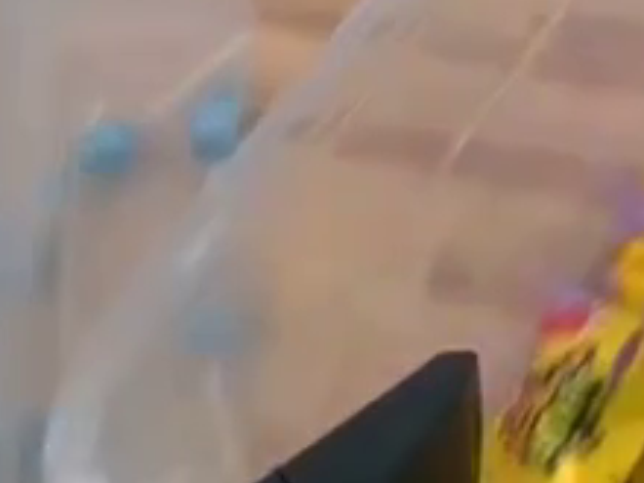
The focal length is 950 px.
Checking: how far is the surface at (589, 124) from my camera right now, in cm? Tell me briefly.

32.5cm or so.

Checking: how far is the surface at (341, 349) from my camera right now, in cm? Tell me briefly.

33.4cm or so.

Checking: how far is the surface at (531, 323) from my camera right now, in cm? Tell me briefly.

31.1cm or so.

